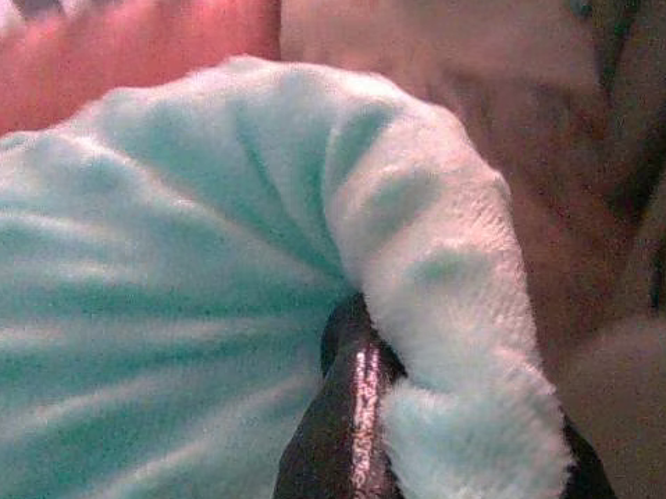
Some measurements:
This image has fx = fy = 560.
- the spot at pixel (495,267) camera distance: 64 mm
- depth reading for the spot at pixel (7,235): 116 mm
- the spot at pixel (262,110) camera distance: 105 mm
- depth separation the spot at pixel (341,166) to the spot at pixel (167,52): 443 mm
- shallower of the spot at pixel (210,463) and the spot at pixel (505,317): The spot at pixel (505,317)
